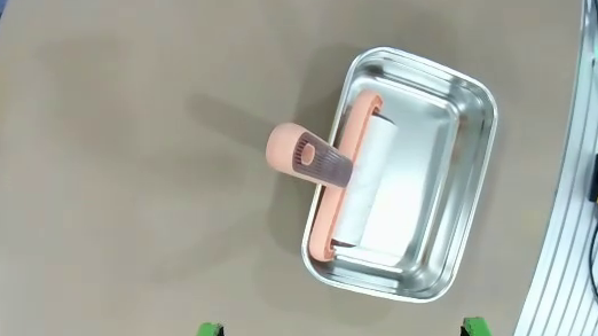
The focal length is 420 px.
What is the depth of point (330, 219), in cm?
29.9
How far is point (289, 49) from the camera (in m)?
0.336
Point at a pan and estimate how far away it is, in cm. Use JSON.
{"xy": [430, 141], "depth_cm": 36.6}
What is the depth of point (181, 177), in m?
0.334
